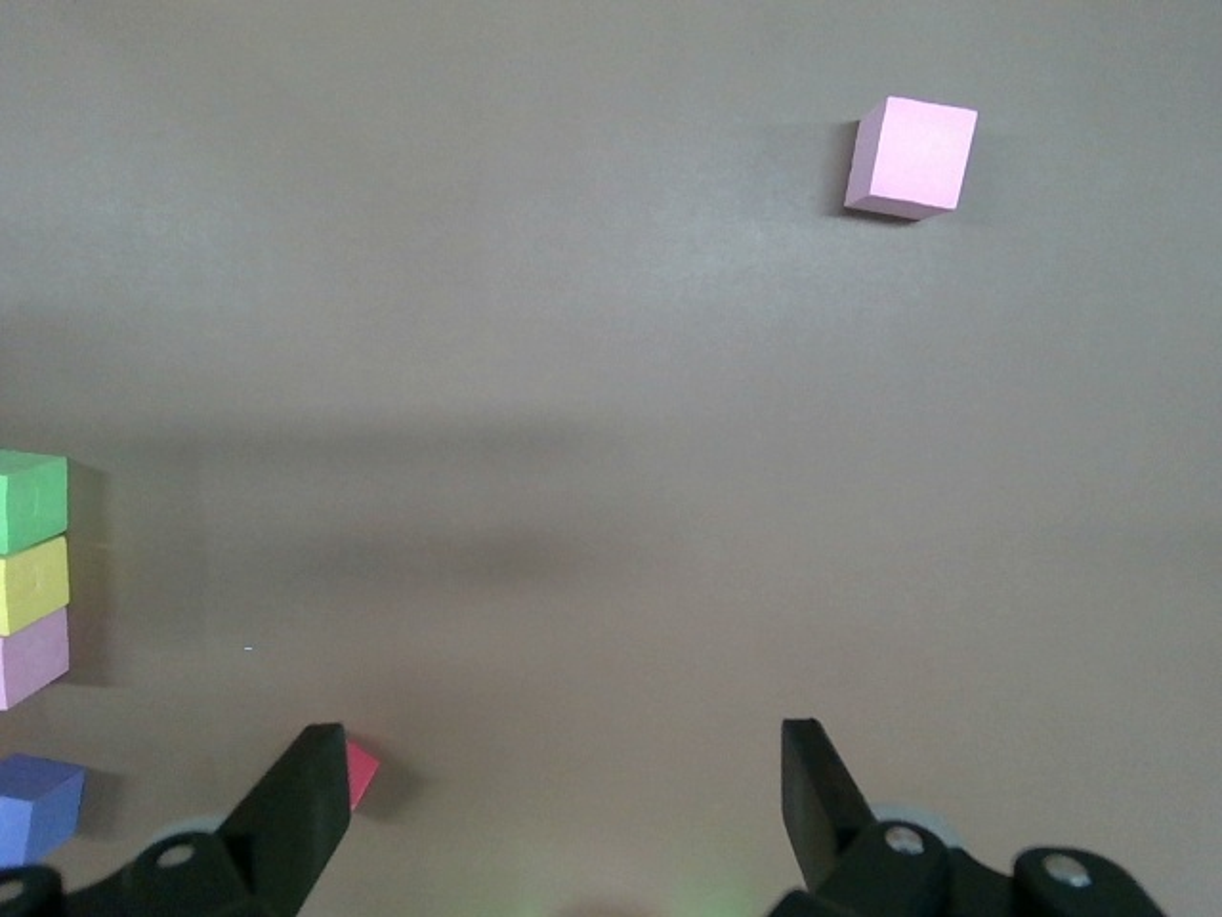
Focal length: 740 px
- If a laser pointer's dot moved from the cube at pixel (x=363, y=765) to the yellow block at pixel (x=31, y=574) on a screen displaying this picture, would it travel right or left?
- left
- If a hand at the photo's centre retreats from the cube at pixel (x=363, y=765), does it go right or left?
- right
- If this photo were flipped left-to-right, would the pink block at pixel (x=913, y=144) be to the left or right of the yellow block at pixel (x=31, y=574)?
- left
- If the arm reached for the image centre instead of the pink block at pixel (x=913, y=144), which way would it need to shift to reach the pink block at pixel (x=913, y=144), right or left?
- right
